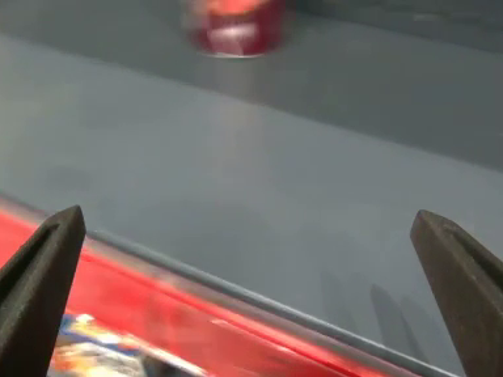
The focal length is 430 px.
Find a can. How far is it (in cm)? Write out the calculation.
Position in the image: (236, 26)
Edge pixels: (189, 28), (282, 28)
Size in pixels = 282 - 189 = 93 px
True size: about 6.9 cm
Depth = focal length * true size / size in pixels = 430 * 6.9 / 93 = 31.9 cm
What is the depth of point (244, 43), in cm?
30.2
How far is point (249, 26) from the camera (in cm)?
29.7
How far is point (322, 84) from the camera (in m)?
0.278
